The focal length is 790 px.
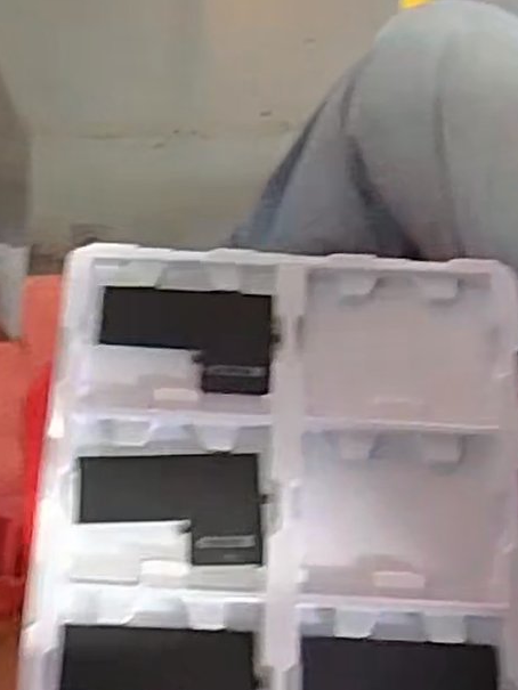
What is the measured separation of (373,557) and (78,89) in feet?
2.790

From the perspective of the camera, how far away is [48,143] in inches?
43.05

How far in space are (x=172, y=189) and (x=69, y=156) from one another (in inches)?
6.21

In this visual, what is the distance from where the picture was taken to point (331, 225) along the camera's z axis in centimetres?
66.5

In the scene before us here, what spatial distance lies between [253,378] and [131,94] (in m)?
0.752

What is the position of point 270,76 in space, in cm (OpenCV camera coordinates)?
(1.6, -38.2, 114.5)

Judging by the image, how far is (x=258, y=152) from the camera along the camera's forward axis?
3.893 feet

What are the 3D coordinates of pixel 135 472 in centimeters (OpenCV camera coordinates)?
(-7.4, 7.6, 46.1)

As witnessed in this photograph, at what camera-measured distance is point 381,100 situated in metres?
0.575

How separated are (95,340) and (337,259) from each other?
16.0 centimetres

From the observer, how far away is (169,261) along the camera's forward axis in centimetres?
49.8

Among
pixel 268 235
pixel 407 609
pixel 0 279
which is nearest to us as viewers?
pixel 407 609

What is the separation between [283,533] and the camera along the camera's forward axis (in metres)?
0.453

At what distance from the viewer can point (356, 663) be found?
0.431m

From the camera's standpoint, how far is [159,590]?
0.433 m

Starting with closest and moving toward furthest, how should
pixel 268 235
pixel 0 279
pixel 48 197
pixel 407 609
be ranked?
pixel 407 609 < pixel 0 279 < pixel 268 235 < pixel 48 197

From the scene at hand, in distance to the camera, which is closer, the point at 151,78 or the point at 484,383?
the point at 484,383

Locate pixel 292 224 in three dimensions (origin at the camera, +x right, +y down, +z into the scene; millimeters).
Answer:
(29, -105, 696)

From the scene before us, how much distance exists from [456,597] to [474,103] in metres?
0.327

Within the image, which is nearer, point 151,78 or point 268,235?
point 268,235

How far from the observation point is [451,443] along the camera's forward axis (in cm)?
46.9

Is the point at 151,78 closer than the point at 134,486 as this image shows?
No

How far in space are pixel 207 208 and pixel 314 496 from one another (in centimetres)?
79.6
